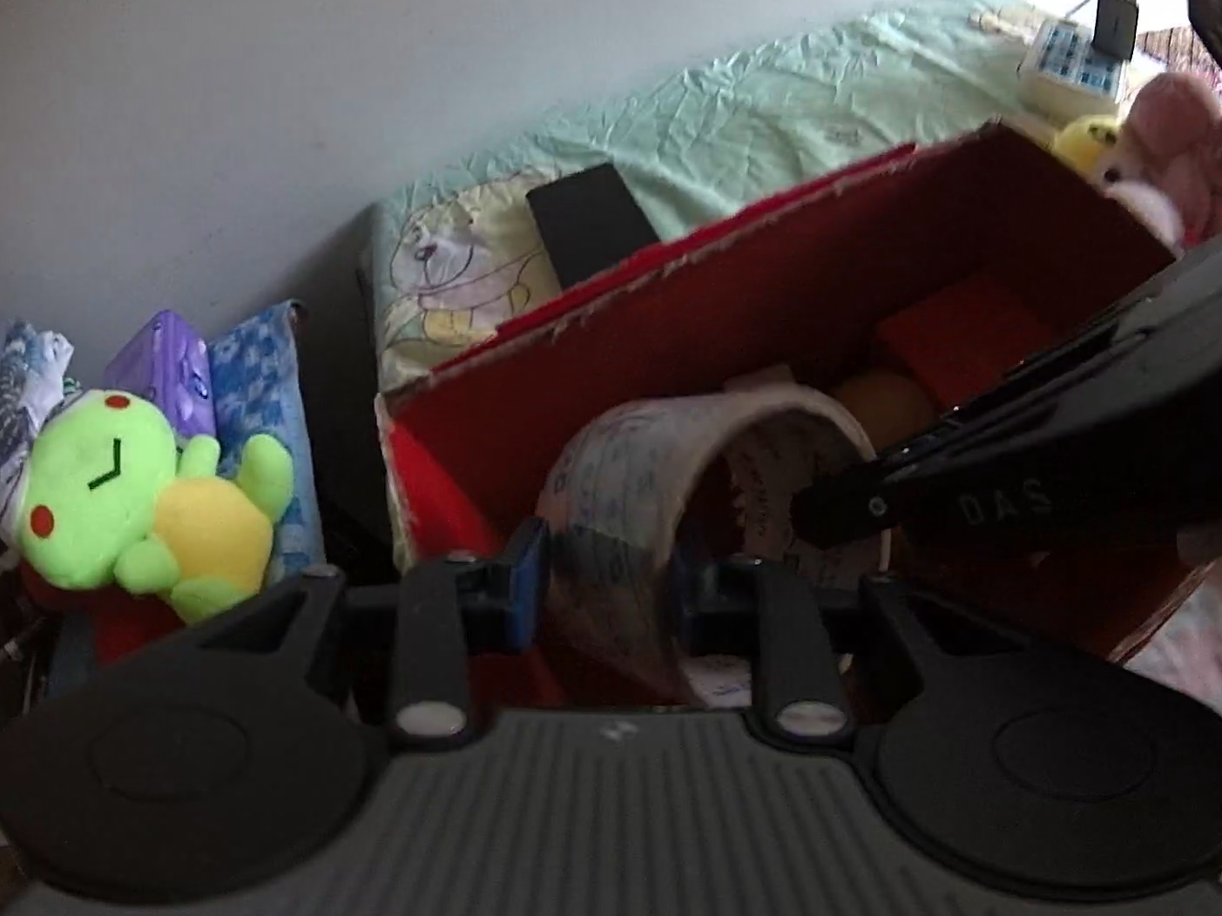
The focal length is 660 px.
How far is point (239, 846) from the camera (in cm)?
3.7
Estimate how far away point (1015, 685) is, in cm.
6.0
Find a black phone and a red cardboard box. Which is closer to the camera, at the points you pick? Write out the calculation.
Black phone: pixel (588, 216), depth ≈ 45.2 cm
Red cardboard box: pixel (796, 282), depth ≈ 26.4 cm
Depths: 26.4 < 45.2
Closer to the camera: red cardboard box
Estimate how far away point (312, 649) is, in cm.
6.7
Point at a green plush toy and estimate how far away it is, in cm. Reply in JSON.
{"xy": [109, 502], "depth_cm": 26.5}
